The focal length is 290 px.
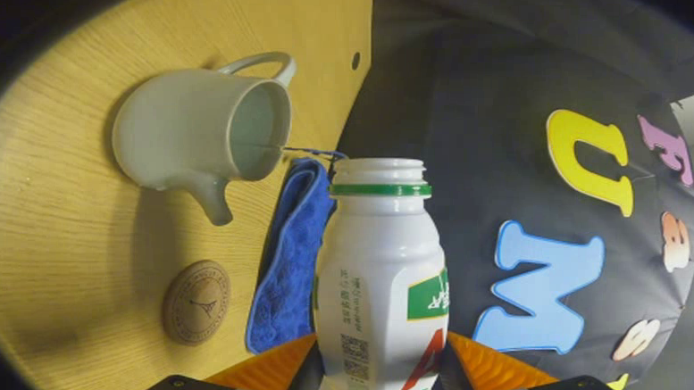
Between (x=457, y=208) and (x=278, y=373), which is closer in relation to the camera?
(x=278, y=373)

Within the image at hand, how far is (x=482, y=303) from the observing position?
1.628 feet

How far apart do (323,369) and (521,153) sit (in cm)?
61.6

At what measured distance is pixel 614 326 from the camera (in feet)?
1.287

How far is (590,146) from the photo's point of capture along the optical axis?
20.63 inches

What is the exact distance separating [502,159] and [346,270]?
1.882 ft

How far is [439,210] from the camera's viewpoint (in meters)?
0.550

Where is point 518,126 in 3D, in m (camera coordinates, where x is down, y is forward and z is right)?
(-0.198, 0.574, 0.376)

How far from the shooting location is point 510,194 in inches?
20.73

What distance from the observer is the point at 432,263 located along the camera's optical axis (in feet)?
0.321

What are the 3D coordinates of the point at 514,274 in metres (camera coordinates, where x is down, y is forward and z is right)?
(0.161, 0.484, 0.326)

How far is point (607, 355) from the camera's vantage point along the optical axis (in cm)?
38.1

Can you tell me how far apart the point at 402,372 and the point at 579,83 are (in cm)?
83.5

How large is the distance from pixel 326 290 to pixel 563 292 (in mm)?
586

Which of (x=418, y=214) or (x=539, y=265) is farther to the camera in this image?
(x=539, y=265)

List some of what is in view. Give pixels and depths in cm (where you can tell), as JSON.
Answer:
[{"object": "teapot", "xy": [190, 133]}, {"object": "bottle", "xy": [382, 289], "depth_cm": 9.2}, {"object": "coaster", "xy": [196, 302]}]

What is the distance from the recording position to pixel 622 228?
0.440 meters
